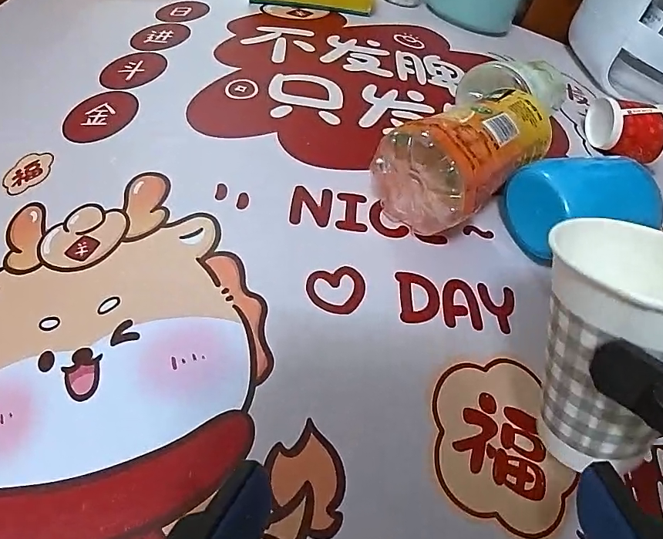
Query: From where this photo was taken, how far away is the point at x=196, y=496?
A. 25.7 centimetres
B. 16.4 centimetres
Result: B
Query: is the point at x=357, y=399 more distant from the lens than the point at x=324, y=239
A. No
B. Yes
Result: A
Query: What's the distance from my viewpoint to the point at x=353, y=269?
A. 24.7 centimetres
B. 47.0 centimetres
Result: A
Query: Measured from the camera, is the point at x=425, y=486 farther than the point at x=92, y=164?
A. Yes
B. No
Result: B
